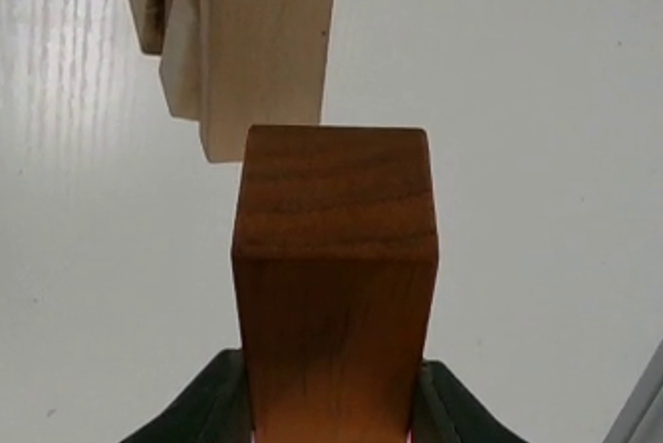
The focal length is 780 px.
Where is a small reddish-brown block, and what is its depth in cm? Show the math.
Pixel: (334, 251)
Endpoints: (238, 290), (432, 294)
Span in pixels = √((432 − 238)² + (294 − 290)²) = 194 px
Physical span ≈ 2.8 cm
Depth = focal length × physical span ÷ span in pixels = 780 × 2.8 ÷ 194 = 11.3 cm
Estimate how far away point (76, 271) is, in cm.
35.2
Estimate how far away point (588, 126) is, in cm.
38.5
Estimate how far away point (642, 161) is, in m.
0.411
